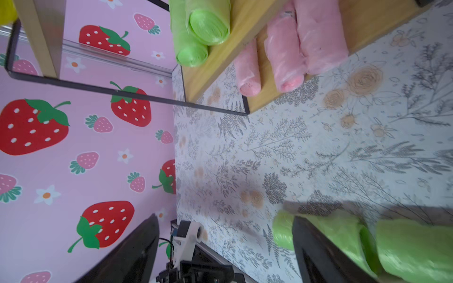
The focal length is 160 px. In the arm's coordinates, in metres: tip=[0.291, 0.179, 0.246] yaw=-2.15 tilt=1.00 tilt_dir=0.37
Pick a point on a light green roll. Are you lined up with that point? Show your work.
Light green roll: at (208, 13)
Going straight down, the gripper lands at: (348, 180)
Offset right in the picture ≈ -0.057 m
Offset up in the picture ≈ 0.173 m
Picture right, in the arm's axes = (cos(yaw), sin(yaw)) = (cos(-2.15), sin(-2.15)) = (-0.547, -0.837)
Picture up, in the arm's axes = (-sin(yaw), cos(yaw)) = (0.837, -0.547)
Move = offset right × picture right + offset up × picture up = -0.057 × (-0.547, -0.837) + 0.173 × (0.837, -0.547) = (0.176, -0.047) m
Target = tip + move = (0.291, 0.179) + (0.176, -0.047) = (0.467, 0.132) m
Length of the move = √(0.176² + (-0.047)²) = 0.182 m
Lined up (within 0.02 m)? 0.182 ≥ 0.02, so no
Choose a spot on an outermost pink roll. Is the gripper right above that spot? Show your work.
Outermost pink roll: at (320, 26)
Going straight down, the gripper lands at: (348, 180)
Offset right in the picture ≈ -0.011 m
Offset up in the picture ≈ 0.205 m
Picture right, in the arm's axes = (cos(yaw), sin(yaw)) = (cos(-2.15), sin(-2.15)) = (-0.547, -0.837)
Picture up, in the arm's axes = (-sin(yaw), cos(yaw)) = (0.837, -0.547)
Move = offset right × picture right + offset up × picture up = -0.011 × (-0.547, -0.837) + 0.205 × (0.837, -0.547) = (0.178, -0.103) m
Target = tip + move = (0.291, 0.179) + (0.178, -0.103) = (0.469, 0.076) m
Length of the move = √(0.178² + (-0.103)²) = 0.206 m
Lined up (within 0.02 m)? 0.206 ≥ 0.02, so no
